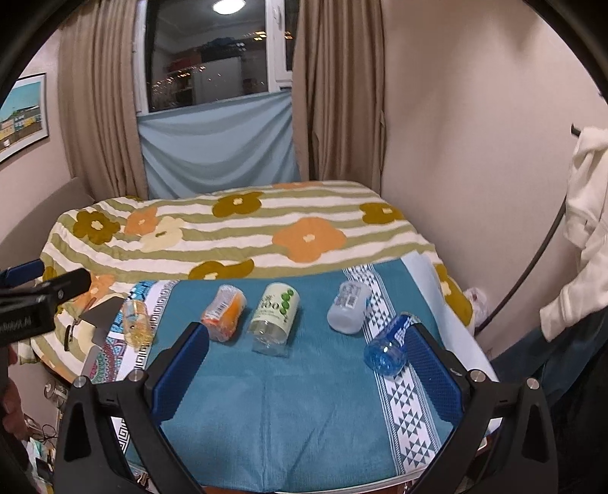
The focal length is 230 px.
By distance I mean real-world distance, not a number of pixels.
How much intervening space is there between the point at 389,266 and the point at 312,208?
655 mm

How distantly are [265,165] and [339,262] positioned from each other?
1.036m

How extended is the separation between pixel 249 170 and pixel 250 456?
157.8 centimetres

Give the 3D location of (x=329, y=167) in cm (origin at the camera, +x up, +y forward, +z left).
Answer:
(60.6, 144.5, -16.0)

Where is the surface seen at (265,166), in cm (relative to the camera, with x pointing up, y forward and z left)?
(64.0, 150.7, 27.3)

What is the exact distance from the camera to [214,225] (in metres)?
1.001

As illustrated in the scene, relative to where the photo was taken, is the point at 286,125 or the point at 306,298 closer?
the point at 306,298

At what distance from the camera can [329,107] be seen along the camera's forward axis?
1.177 meters

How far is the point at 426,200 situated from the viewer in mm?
1008

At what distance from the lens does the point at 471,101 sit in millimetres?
558

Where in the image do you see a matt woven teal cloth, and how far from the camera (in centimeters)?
(288, 410), 27.9 centimeters

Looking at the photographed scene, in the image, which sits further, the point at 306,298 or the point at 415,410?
the point at 306,298

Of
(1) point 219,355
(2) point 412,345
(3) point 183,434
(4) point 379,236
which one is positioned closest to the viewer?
(2) point 412,345

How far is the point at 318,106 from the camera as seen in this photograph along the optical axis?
119.4cm

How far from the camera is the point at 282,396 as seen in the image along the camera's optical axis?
0.969 feet

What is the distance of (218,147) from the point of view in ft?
4.443

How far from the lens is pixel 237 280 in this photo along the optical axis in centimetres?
50.1

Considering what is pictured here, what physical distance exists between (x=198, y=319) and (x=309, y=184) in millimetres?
1096
